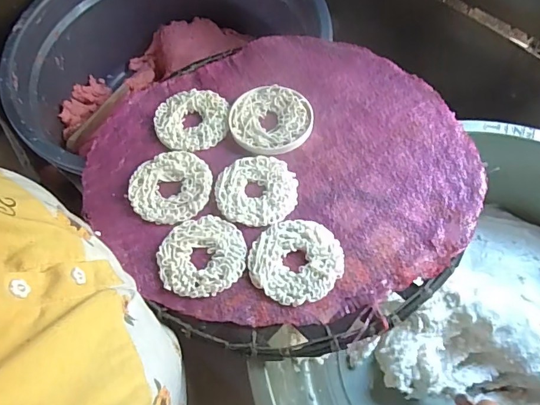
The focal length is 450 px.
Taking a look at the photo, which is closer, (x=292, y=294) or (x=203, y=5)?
(x=292, y=294)

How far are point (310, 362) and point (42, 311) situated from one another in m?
0.343

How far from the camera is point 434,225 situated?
40.2cm

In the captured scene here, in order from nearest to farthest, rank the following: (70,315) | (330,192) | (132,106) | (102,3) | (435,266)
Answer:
1. (70,315)
2. (435,266)
3. (330,192)
4. (132,106)
5. (102,3)

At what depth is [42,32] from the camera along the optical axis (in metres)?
0.612

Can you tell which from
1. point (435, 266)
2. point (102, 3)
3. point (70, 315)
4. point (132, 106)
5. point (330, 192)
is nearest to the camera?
point (70, 315)

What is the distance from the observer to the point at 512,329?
1.541 ft

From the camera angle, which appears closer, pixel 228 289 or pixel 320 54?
pixel 228 289

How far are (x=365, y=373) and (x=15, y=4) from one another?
65.5cm

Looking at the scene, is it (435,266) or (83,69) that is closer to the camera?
(435,266)

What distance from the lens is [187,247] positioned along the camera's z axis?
1.354 ft

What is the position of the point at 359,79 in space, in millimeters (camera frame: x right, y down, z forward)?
(99, -136, 496)

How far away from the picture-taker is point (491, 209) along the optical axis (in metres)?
0.537

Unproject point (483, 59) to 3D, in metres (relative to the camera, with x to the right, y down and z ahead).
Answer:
(0.267, -0.178, 0.562)

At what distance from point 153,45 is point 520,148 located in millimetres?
574

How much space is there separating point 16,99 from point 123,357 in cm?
41.2

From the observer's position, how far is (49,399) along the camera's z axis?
22.5 cm

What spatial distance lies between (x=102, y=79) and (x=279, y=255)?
1.654ft

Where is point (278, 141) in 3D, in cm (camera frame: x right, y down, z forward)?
(0.8, -6.3, 46.4)

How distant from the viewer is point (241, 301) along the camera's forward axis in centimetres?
38.6

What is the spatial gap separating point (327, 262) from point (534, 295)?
0.255 m

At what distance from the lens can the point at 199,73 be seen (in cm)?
52.0

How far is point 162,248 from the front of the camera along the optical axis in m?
0.411
